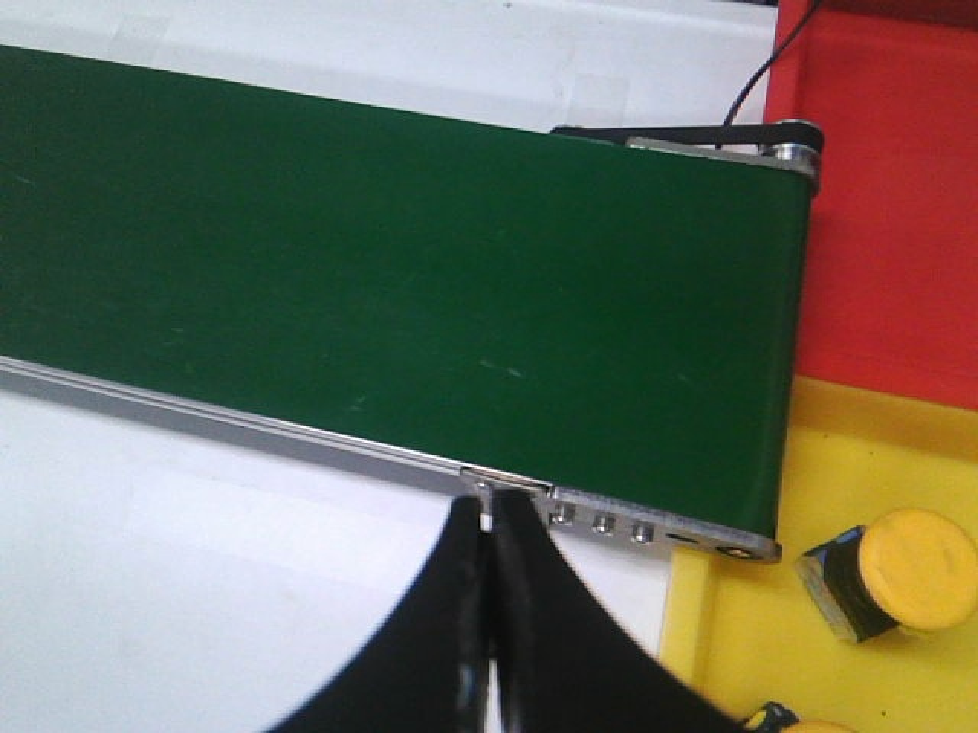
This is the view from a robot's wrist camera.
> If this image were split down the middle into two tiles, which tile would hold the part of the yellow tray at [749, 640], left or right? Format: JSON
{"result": "right"}
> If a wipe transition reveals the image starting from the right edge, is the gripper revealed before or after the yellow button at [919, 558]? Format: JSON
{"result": "after"}
